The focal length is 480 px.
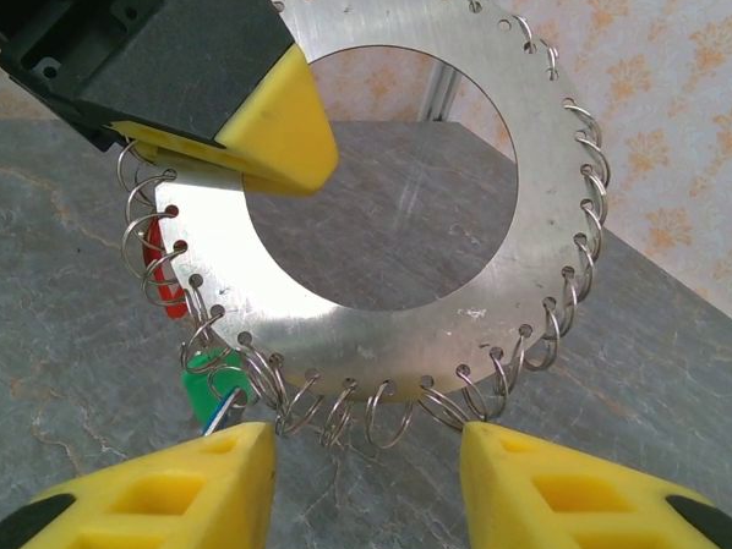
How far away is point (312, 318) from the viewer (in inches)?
5.61

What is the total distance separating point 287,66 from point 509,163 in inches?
24.98

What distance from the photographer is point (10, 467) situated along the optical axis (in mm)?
234

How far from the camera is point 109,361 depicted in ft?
0.96

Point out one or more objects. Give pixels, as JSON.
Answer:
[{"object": "flat silver metal keyring", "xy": [382, 336]}, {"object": "green-tagged key", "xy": [211, 388]}]

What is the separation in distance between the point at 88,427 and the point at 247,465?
0.758 ft

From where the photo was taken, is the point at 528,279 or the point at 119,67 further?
the point at 528,279

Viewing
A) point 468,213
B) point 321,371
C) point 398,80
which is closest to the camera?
point 321,371

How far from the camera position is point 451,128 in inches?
30.03

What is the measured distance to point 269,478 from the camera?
9.0 cm

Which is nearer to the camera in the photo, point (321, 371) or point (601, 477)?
point (601, 477)

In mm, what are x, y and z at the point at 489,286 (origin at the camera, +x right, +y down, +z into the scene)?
(38, 4, 146)

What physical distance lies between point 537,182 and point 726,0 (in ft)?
1.70

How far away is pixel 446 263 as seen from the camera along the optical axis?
45.9 cm

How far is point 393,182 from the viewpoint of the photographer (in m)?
0.57

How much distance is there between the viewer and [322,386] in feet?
0.46

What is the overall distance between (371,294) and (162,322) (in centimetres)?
16.1

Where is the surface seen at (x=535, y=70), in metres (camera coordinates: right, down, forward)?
(0.055, -0.067, 0.154)
